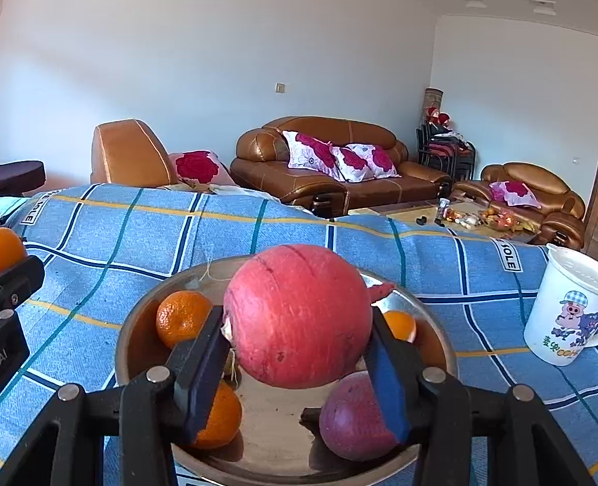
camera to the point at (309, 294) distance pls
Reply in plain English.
The camera is separated from the point at (309, 294) by 9.0 centimetres.
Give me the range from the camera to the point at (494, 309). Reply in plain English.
The estimated depth of the point at (494, 309) from the camera is 30.2 centimetres.
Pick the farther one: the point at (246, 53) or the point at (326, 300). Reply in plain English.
Between the point at (246, 53) and the point at (326, 300), the greater distance from the camera belongs to the point at (246, 53).
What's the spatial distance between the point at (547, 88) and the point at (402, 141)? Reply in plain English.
The estimated distance from the point at (402, 141) to the point at (547, 88) is 219.1 centimetres.
